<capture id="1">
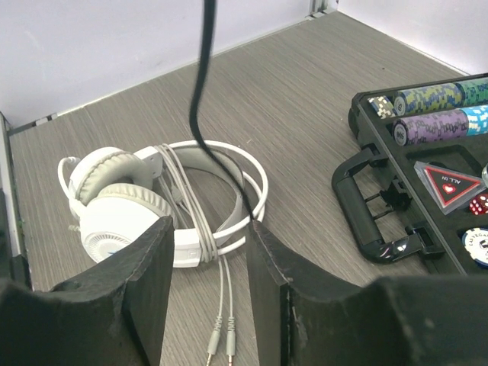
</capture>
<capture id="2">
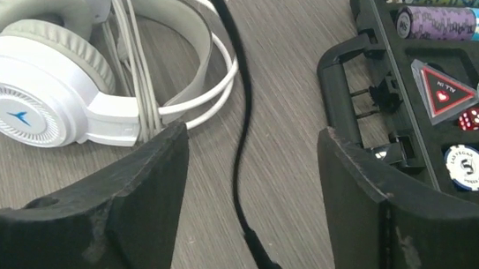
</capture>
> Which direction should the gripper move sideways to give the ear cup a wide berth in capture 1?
right
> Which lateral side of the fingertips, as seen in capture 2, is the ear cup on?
left
